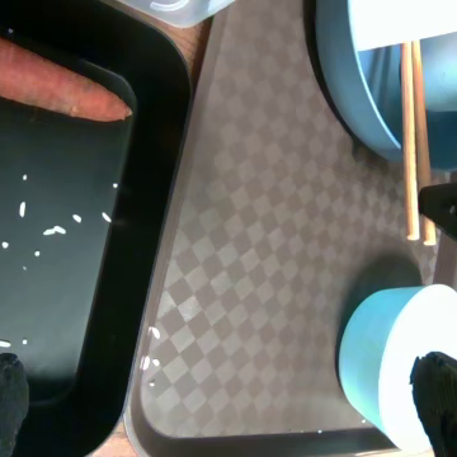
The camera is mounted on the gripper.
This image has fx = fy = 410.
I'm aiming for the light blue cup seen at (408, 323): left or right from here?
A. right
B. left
A
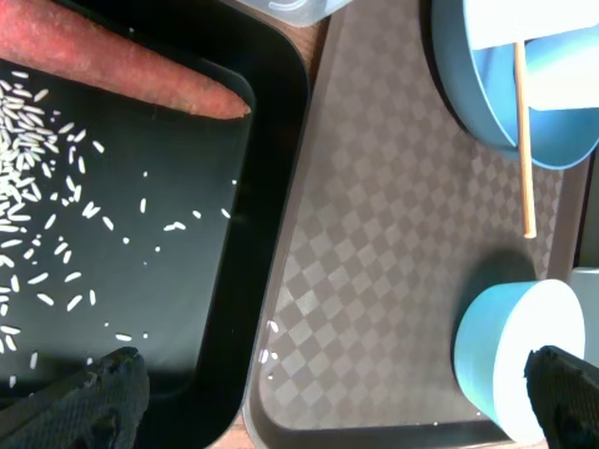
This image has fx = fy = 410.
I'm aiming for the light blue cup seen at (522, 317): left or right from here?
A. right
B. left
A
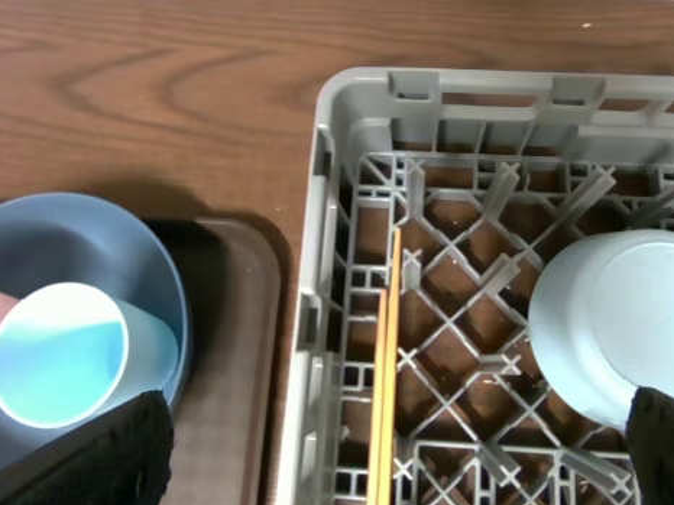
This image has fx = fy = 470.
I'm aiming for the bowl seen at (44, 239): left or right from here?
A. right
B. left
B
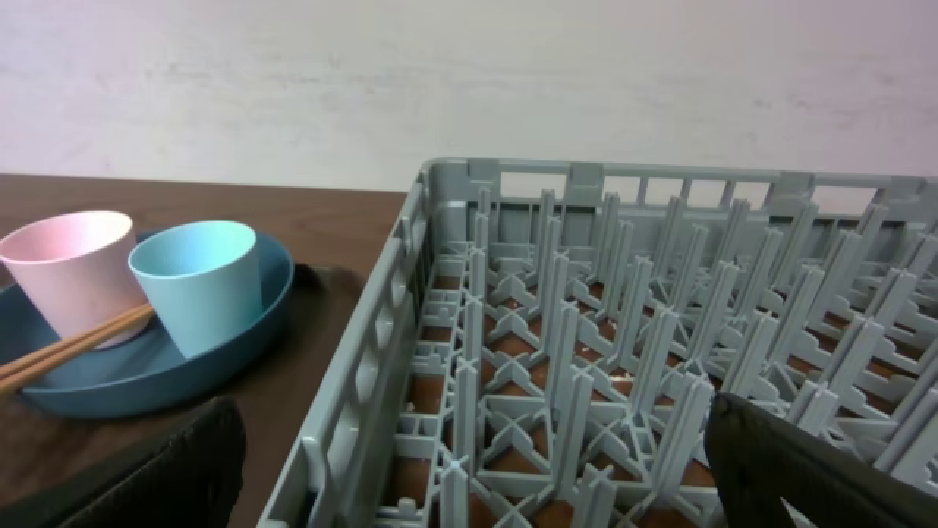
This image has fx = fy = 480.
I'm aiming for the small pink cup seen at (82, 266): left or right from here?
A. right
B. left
B
